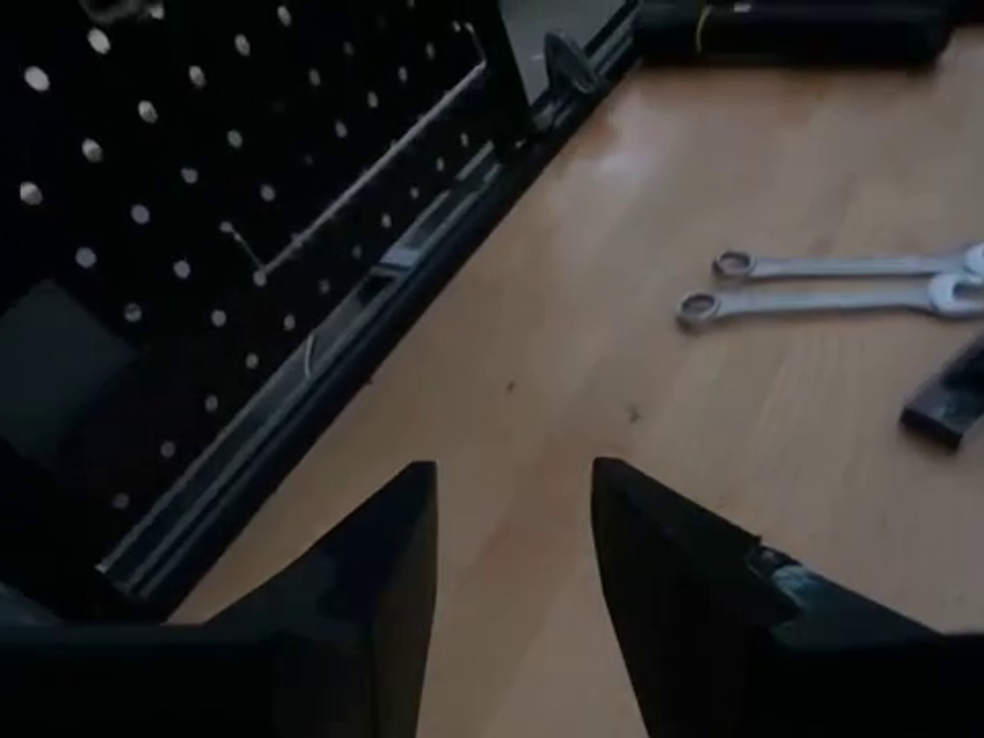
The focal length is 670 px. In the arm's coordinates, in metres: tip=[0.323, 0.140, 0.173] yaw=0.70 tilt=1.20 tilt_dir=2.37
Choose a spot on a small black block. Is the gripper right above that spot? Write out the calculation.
Small black block: pixel (976, 384)
Spot straight below the gripper: below the image
Error right in the image ≈ 0.176 m
Error up in the image ≈ 0.133 m
Image right, in the arm's axes = (cos(yaw), sin(yaw)) = (cos(0.70), sin(0.70)) = (0.765, 0.644)
Image up, in the arm's axes = (-sin(yaw), cos(yaw)) = (-0.644, 0.765)
Move = error right × image right + error up × image up = 0.176 × (0.765, 0.644) + 0.133 × (-0.644, 0.765) = (0.049, 0.215) m
New position = tip + move = (0.323, 0.140) + (0.049, 0.215) = (0.372, 0.355) m
Distance to move = √(0.049² + 0.215²) = 0.221 m
Lined up (within 0.02 m)? 0.221 ≥ 0.02, so no
